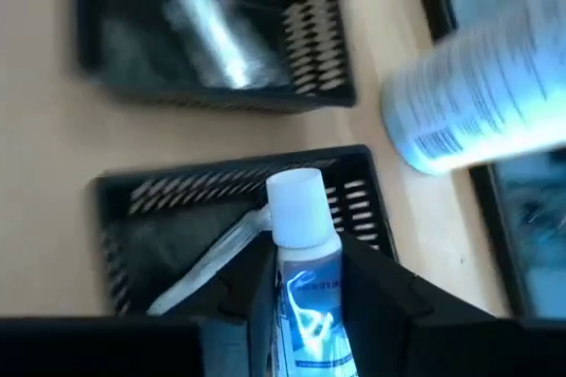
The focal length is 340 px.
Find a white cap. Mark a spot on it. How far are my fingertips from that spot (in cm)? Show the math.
Where the fingertips would meet: pixel (308, 246), depth: about 10.9 cm
White cap: pixel (296, 206), depth: about 8.8 cm
Forward = object depth - fingertip depth = 8.8 - 10.9 = -2.1 cm
Right of the fingertips: about -0.5 cm
Down from the fingertips: about -1.4 cm
Distance = sqrt(forward^2 + right^2 + down^2) = sqrt((-2.1)^2 + (-0.5)^2 + (-1.4)^2) = 2.6 cm
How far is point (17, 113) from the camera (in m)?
0.171
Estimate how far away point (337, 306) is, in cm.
8.9
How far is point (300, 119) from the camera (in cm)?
25.7
